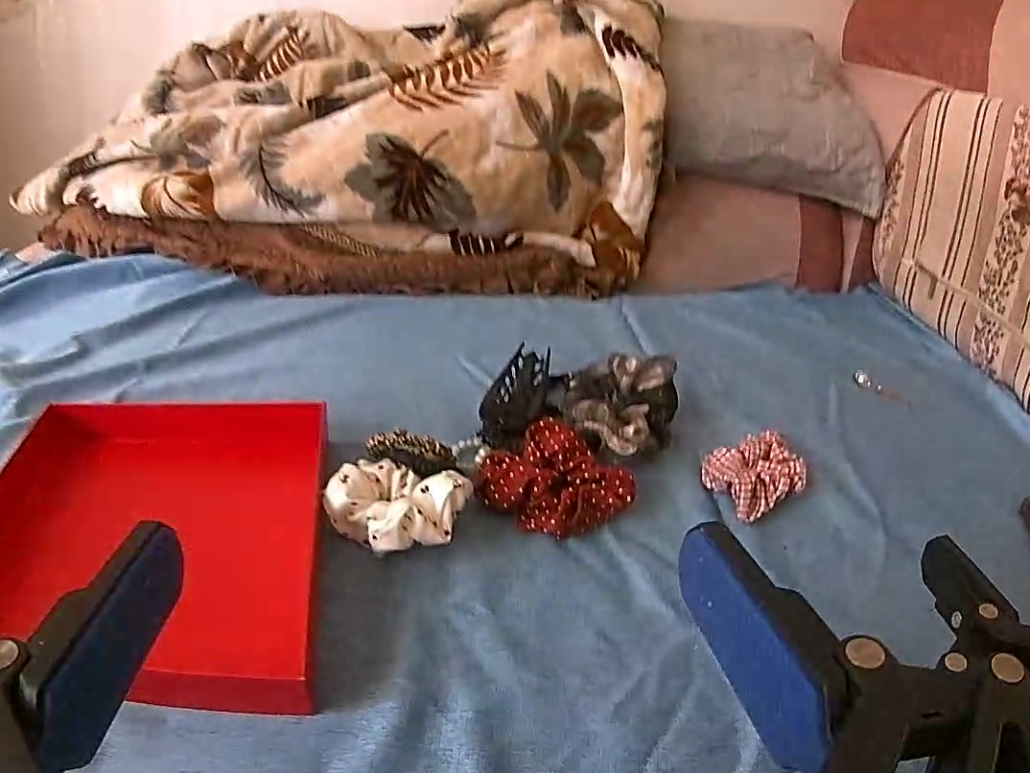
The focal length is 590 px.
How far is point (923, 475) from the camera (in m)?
0.361
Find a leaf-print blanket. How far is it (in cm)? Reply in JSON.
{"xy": [362, 144], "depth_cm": 65.0}
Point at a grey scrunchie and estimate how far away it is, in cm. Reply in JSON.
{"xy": [625, 403], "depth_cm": 42.7}
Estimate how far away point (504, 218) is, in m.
0.672
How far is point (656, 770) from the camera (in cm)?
20.8
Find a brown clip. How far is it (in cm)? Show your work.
Location: (409, 451)
Edges: (370, 436), (462, 471)
Size in the image = sqrt((462 - 370)^2 + (471 - 436)^2) = 98 px
True size ≈ 6.7 cm
Distance from the camera = focal length * true size / size in the image = 590 * 6.7 / 98 = 40.3 cm
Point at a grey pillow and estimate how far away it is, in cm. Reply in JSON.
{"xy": [764, 115], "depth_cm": 63.2}
